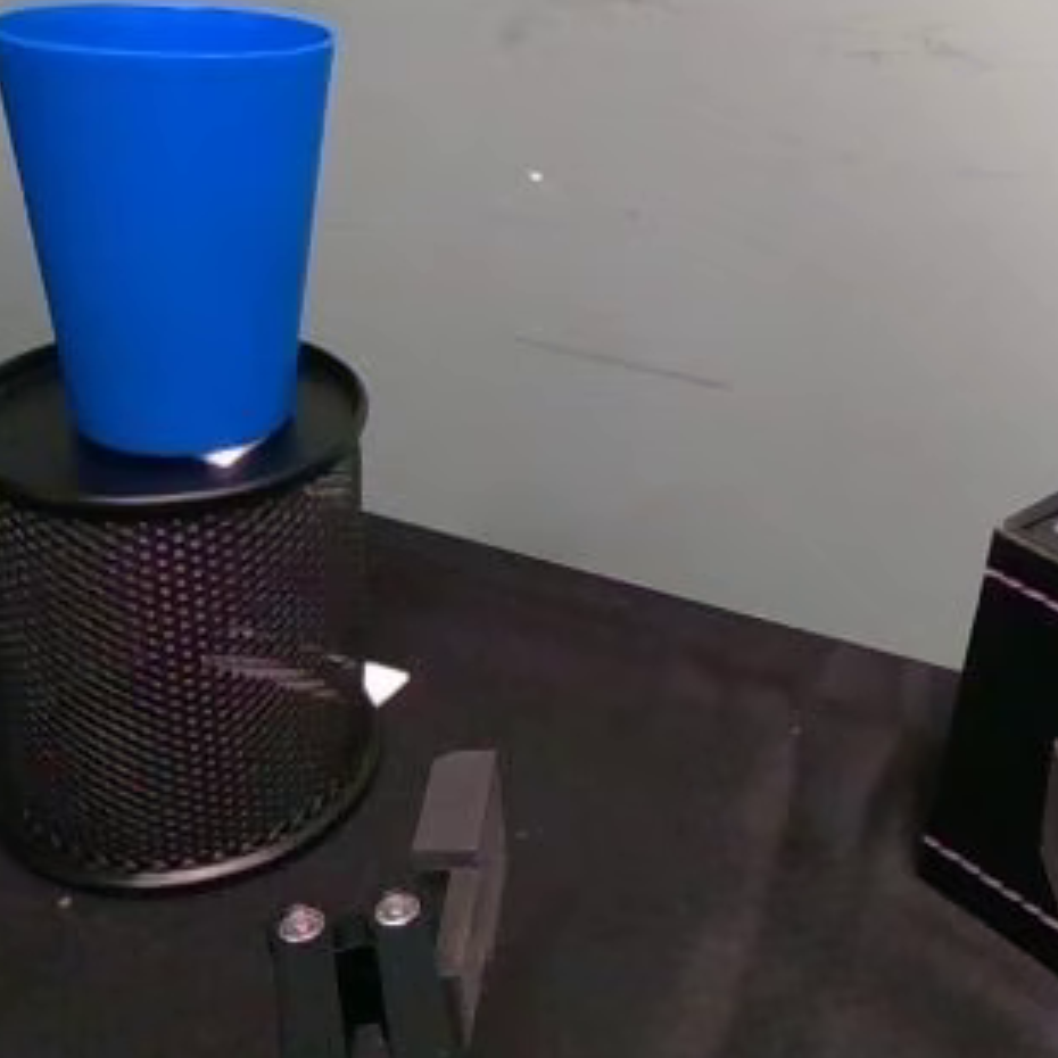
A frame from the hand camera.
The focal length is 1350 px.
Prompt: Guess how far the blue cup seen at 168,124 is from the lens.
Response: 23.4 centimeters.

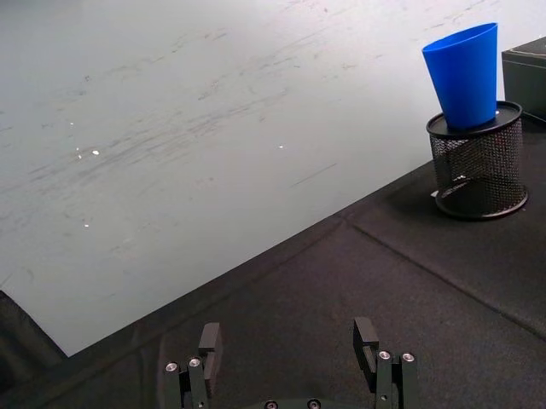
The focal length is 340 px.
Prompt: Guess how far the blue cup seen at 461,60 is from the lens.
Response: 29.3 centimeters.

